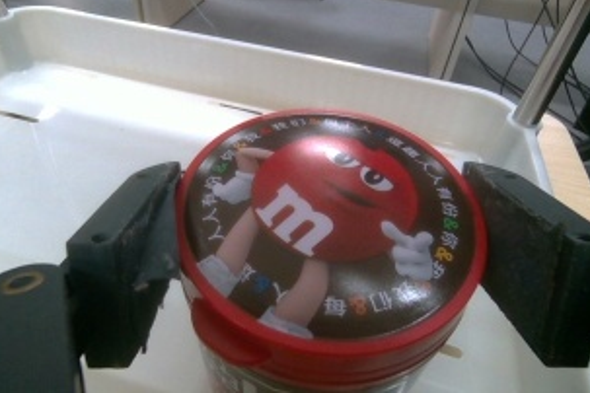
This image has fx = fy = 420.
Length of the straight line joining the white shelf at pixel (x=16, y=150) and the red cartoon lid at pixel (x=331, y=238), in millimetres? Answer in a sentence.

The direct distance between the white shelf at pixel (x=16, y=150) and the red cartoon lid at pixel (x=331, y=238) works out to 210 mm.

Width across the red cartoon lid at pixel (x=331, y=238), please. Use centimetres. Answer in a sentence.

The width across the red cartoon lid at pixel (x=331, y=238) works out to 5.7 cm.

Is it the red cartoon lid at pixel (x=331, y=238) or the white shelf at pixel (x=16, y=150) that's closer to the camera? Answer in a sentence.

Comparing the red cartoon lid at pixel (x=331, y=238) and the white shelf at pixel (x=16, y=150), the smaller distance from the camera belongs to the red cartoon lid.

